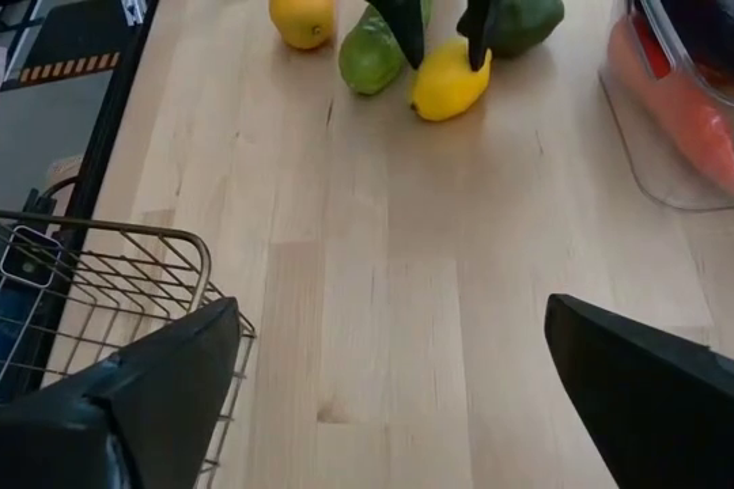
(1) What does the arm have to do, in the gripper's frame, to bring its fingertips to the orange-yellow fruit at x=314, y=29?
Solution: Left 3.9 cm; up 10.1 cm; forward 34.9 cm.
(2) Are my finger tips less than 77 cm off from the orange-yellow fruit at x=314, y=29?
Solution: Yes
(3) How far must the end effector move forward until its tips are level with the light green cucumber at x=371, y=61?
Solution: About 28.3 cm.
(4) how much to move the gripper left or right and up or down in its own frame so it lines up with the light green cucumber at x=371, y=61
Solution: Right 1.0 cm; up 7.1 cm.
